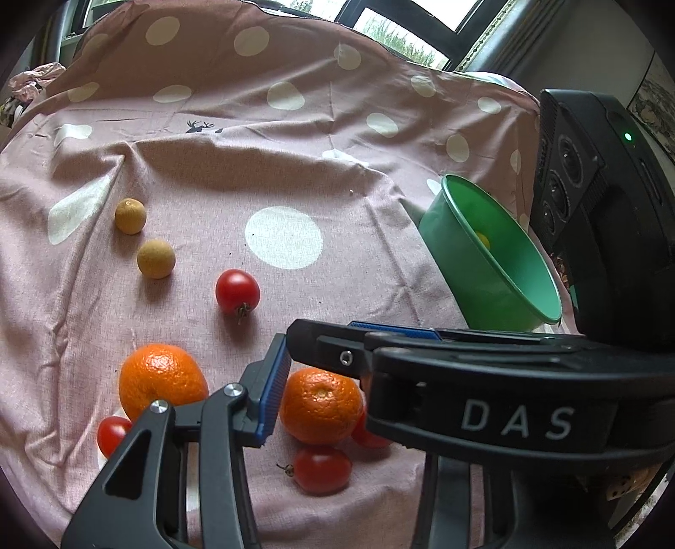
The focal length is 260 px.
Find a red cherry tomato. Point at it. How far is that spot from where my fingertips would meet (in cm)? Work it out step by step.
Where the fingertips would meet: at (337, 344), depth ≈ 13.1 cm
Red cherry tomato: at (237, 290), depth ≈ 13.9 cm
Ahead = object depth − fingertip depth = 13.9 − 13.1 = 0.8 cm
Right of the fingertips ≈ -5.7 cm
Down from the fingertips ≈ -2.7 cm
Straight-line distance = √(ahead² + right² + down²) = √(0.8² + (-5.7)² + (-2.7)²) = 6.4 cm
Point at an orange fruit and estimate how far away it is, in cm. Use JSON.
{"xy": [322, 405], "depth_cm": 10.5}
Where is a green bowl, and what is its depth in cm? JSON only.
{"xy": [502, 286], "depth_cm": 17.1}
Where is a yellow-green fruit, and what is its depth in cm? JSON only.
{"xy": [155, 258], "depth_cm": 12.9}
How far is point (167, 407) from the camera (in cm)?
6.2
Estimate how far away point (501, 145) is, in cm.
48.3
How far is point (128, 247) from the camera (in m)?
0.139
